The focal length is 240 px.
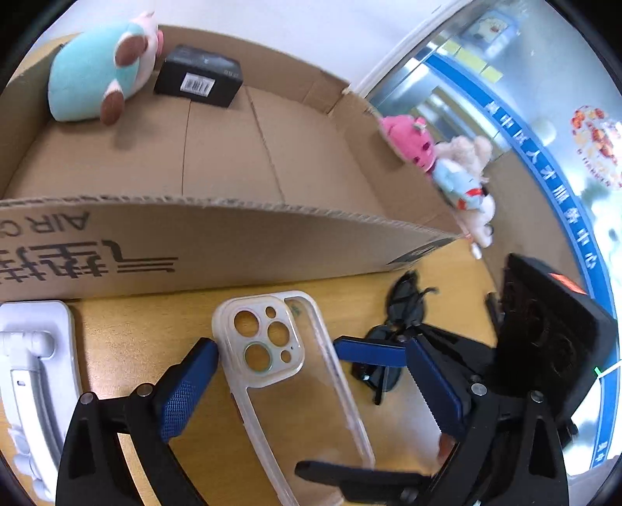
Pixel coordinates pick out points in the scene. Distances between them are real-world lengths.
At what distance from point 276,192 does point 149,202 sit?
0.162 m

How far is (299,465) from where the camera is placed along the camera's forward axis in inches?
3.09

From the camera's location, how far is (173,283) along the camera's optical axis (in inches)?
4.25

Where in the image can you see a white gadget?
(31, 374)

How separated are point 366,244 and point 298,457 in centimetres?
14.0

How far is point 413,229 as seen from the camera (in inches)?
5.44

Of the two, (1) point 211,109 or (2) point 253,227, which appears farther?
(1) point 211,109

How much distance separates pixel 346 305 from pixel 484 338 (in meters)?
0.385

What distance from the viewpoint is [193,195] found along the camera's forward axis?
0.503 ft

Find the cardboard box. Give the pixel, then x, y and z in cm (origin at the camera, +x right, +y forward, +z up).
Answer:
(218, 241), at (-3.5, 8.5, 1.1)

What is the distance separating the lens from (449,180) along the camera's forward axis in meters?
0.519

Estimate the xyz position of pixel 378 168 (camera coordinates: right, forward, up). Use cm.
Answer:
(9.8, 31.8, 14.9)

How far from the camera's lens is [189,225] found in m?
0.069

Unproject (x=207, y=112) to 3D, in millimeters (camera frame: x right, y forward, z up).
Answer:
(-116, 207, 176)

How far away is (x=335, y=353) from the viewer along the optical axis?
0.162 m

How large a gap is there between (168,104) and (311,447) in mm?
336

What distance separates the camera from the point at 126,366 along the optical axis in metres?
0.089

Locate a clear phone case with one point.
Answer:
(288, 374)

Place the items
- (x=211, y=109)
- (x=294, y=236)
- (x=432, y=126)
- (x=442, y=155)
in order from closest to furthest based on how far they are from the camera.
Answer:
(x=294, y=236) → (x=211, y=109) → (x=442, y=155) → (x=432, y=126)

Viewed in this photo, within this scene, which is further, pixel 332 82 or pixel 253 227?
pixel 332 82
